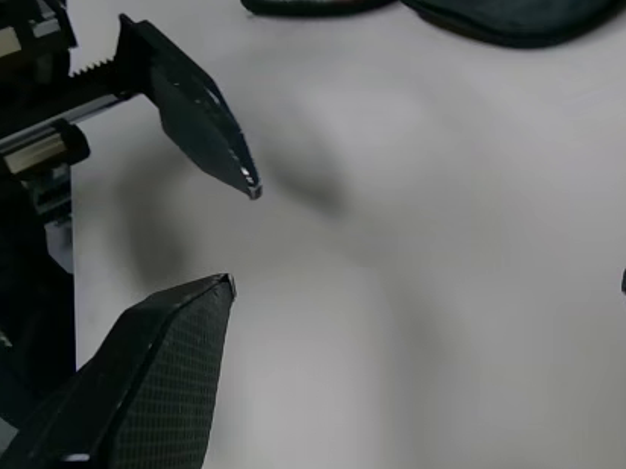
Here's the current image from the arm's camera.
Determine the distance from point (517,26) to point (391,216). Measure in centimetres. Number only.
10.5
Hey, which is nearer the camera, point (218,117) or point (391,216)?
point (218,117)
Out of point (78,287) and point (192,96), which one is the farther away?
point (78,287)
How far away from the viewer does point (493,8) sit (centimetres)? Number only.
25.8
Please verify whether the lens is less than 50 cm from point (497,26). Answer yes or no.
yes
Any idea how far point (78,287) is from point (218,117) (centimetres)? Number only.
11.5
